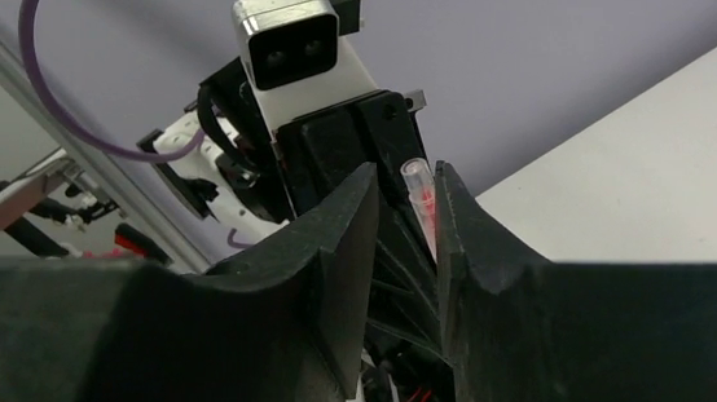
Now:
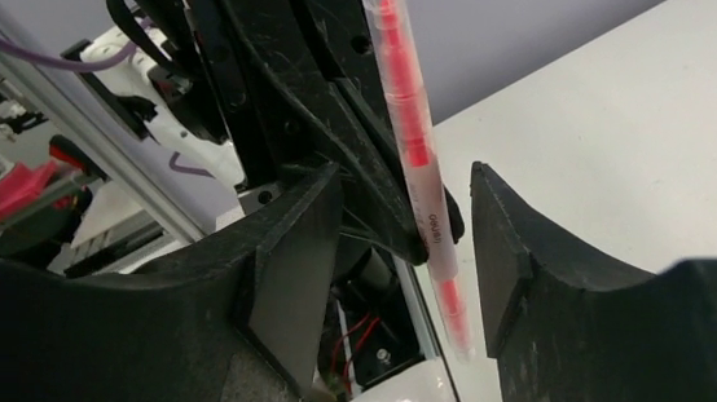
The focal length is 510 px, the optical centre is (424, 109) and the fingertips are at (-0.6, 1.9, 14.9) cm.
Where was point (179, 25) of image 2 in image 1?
[257, 133]
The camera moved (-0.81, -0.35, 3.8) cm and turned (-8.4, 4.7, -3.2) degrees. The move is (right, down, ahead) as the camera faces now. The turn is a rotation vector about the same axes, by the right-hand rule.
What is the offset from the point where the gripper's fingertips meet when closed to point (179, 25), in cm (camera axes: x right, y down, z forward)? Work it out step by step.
Match in image 1: (257, 133)
Lens distortion: too large to triangulate
Estimated depth: about 26.0 cm
Right of the camera: about -12.6 cm
Down from the camera: about -4.4 cm
Offset = (right, down, depth) - fingertips = (-12.6, -4.4, 26.0) - (-0.6, 1.9, 14.9) = (-12.0, -6.3, 11.1) cm
Between the fingers? no
